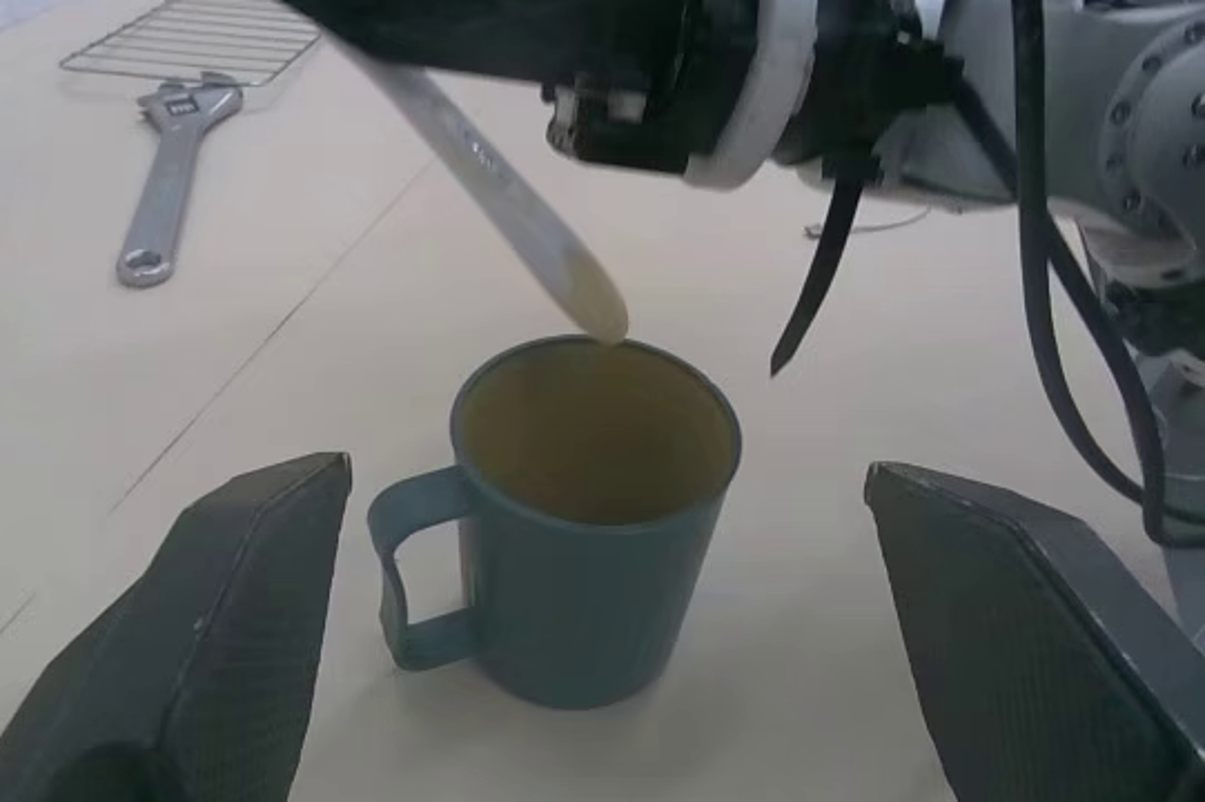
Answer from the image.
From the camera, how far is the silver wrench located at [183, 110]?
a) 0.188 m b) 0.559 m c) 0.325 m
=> b
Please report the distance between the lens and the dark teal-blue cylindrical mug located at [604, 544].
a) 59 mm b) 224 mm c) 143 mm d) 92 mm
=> b
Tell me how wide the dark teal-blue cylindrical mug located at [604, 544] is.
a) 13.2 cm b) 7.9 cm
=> b
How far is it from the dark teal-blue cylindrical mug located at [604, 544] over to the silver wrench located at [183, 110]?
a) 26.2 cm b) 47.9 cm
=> b
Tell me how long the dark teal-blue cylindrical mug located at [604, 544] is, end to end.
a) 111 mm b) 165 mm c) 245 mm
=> a
